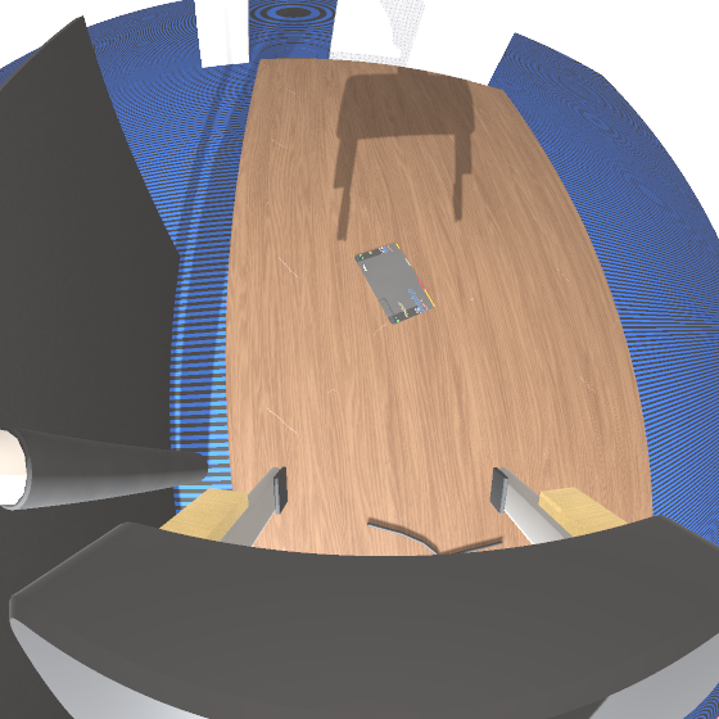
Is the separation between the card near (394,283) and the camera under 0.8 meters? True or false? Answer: True.
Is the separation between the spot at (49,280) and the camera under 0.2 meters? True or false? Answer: False.
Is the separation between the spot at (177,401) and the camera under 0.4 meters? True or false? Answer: False.
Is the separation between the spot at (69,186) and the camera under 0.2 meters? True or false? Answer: False.
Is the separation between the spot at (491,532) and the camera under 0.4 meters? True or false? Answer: True.
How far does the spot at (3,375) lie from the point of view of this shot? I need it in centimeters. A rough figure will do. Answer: 27 centimeters.
